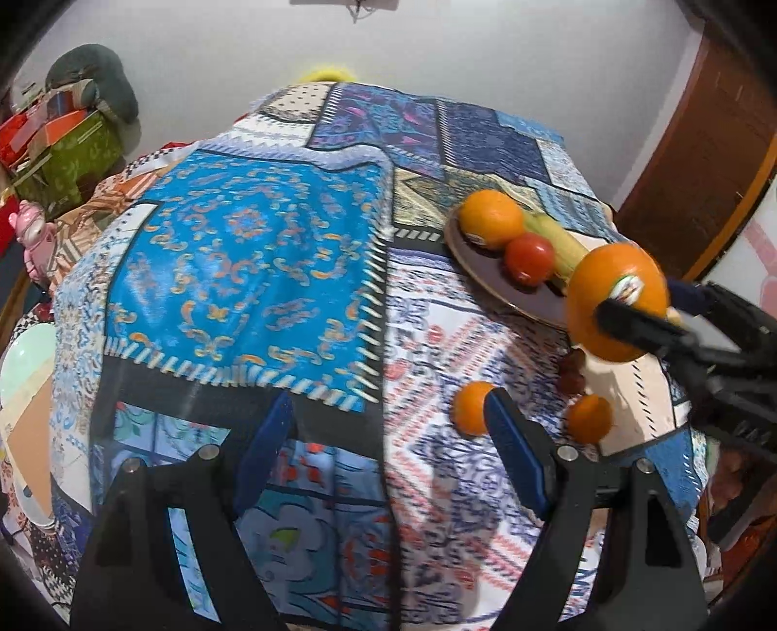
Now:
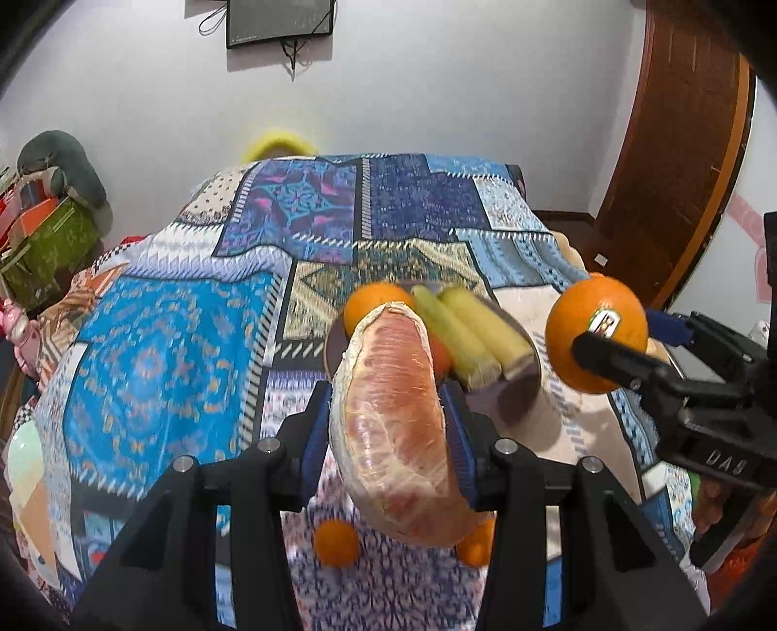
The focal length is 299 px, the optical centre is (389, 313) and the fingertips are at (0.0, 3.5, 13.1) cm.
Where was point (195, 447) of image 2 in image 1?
[303, 315]
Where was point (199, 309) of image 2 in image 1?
[305, 183]
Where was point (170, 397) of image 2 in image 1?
[277, 257]
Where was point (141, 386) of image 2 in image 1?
[234, 244]
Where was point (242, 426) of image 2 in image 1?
[368, 292]
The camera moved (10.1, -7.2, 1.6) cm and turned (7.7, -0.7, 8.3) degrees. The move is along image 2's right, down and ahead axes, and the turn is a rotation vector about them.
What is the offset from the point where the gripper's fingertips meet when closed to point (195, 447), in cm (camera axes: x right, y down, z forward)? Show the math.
Same point in image 1: (303, 315)
Lens distortion: too large to triangulate
Estimated depth ≈ 18.3 cm
Right of the camera ≈ -15.4 cm
Down from the camera ≈ 10.7 cm
Offset = (right, down, depth) - fingertips = (-15.4, 10.7, 18.3) - (0.0, 3.5, 13.1) = (-15.4, 7.2, 5.2) cm
Is that point where the fingertips would close? no
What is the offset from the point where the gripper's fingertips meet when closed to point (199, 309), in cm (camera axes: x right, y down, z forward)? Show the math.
Same point in image 1: (305, 183)
Lens distortion: too large to triangulate
Estimated depth ≈ 25.9 cm
Right of the camera ≈ -19.3 cm
Down from the camera ≈ -0.4 cm
Offset = (right, down, depth) - fingertips = (-19.3, -0.4, 25.9) - (0.0, 3.5, 13.1) = (-19.3, -3.9, 12.8) cm
Is that point where the fingertips would close? no
